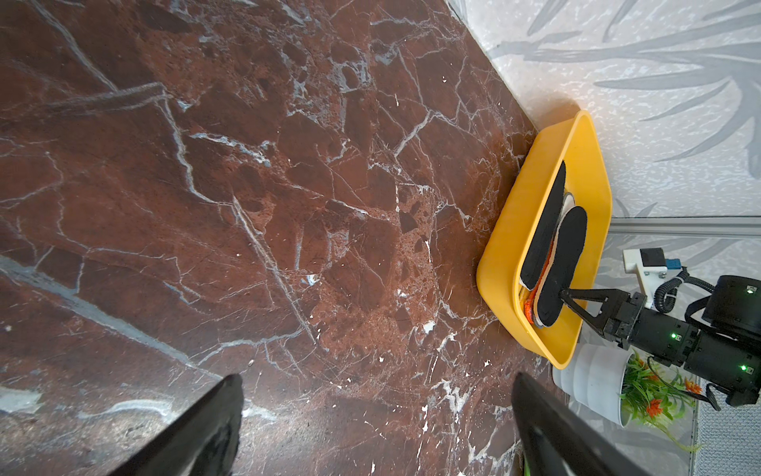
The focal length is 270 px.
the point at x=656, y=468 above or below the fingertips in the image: below
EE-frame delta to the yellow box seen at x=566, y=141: right: 0.276 m, up: 0.028 m and forward: 0.346 m
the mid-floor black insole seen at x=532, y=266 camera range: 0.414 m
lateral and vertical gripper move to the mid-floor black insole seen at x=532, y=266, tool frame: right: 0.238 m and down: 0.138 m
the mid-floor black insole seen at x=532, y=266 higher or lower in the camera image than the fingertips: higher
